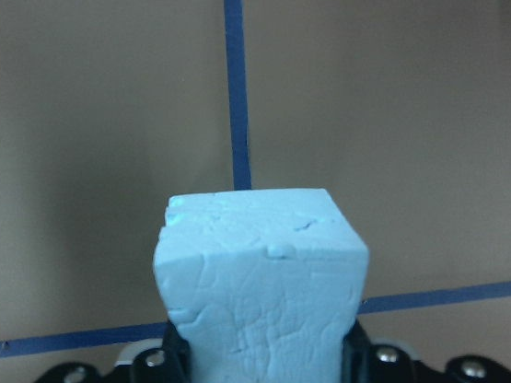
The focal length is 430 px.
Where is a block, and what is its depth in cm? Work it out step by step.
Pixel: (261, 268)
Edge pixels: (157, 285), (363, 285)
Size in pixels = 363 - 157 = 206 px
Real size ≈ 6.2 cm
Distance = focal length × real size / size in pixels = 430 × 6.2 / 206 = 12.9 cm
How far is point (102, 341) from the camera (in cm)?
25.6
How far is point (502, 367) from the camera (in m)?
0.100
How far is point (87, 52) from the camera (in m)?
0.220
